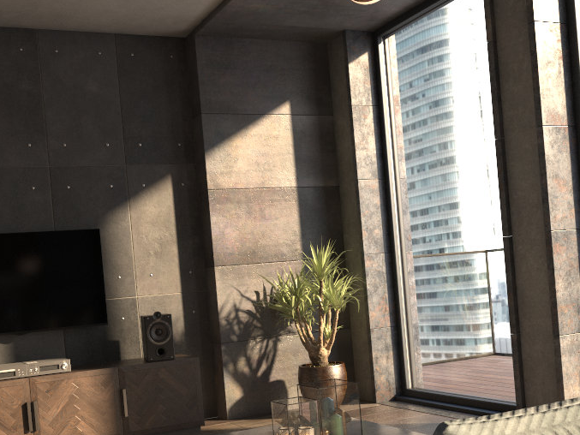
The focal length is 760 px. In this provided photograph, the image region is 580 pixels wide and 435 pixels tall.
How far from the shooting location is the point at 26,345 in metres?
5.31

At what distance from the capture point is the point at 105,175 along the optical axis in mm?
5740

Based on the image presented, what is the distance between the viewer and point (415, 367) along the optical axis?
239 inches

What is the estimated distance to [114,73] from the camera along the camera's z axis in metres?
5.87

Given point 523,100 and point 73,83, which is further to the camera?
point 73,83

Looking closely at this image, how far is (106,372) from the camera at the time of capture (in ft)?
16.5

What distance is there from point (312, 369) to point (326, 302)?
1.83 feet

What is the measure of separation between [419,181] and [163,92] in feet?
6.95

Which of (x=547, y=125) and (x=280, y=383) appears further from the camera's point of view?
(x=280, y=383)

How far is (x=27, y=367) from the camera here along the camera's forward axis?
15.9 ft

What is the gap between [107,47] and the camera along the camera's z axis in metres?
5.87

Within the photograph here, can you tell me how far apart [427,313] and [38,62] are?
3496 mm

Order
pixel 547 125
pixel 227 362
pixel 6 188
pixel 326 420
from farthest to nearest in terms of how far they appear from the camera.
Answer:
pixel 227 362 → pixel 6 188 → pixel 547 125 → pixel 326 420

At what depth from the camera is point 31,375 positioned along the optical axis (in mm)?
4854

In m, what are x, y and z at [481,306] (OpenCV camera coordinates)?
(1.34, 0.63, 5.38)

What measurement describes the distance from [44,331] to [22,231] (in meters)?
0.75

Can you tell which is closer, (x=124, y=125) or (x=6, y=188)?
(x=6, y=188)

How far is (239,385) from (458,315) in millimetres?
1753

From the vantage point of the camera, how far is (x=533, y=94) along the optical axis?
4.59 metres

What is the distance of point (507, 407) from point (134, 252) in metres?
2.93

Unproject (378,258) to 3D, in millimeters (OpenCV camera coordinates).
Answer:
(711, 334, 6180)

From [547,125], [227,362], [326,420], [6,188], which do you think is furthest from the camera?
[227,362]

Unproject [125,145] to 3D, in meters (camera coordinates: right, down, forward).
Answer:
(-1.27, -0.56, 5.84)
